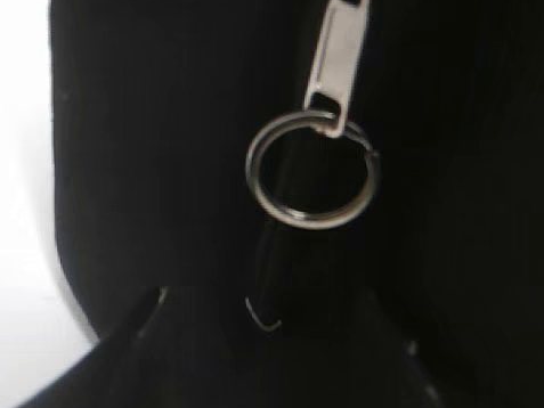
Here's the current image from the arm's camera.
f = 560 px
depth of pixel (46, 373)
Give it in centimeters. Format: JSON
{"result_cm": 21.6}
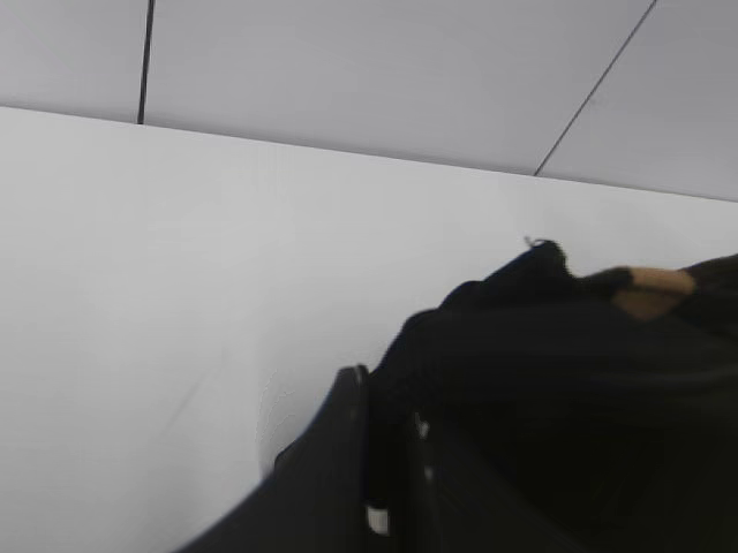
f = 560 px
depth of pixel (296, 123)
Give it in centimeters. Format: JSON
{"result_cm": 51.6}
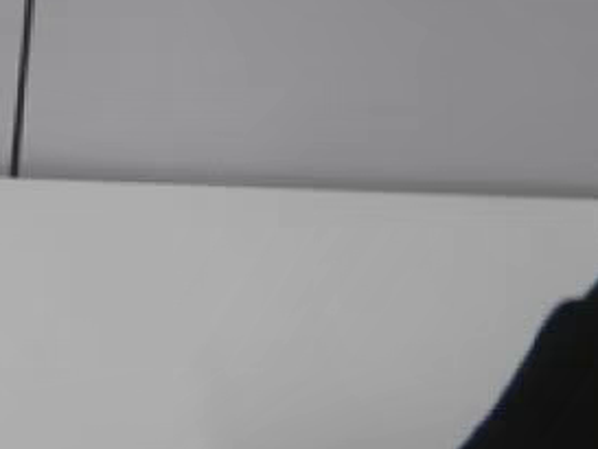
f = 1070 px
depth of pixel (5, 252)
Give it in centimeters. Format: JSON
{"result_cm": 50.4}
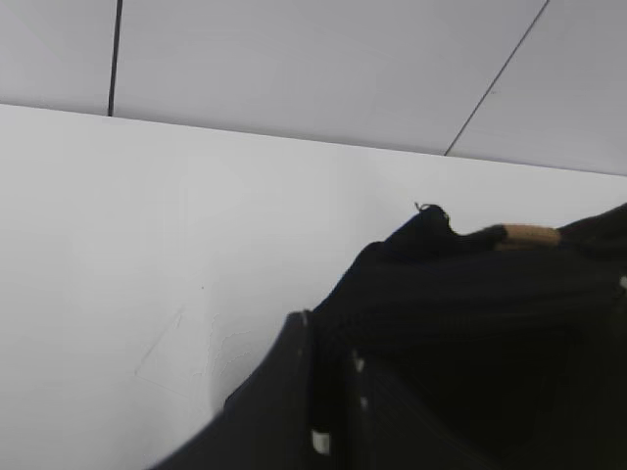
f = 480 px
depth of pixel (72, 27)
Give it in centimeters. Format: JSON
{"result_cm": 42.3}
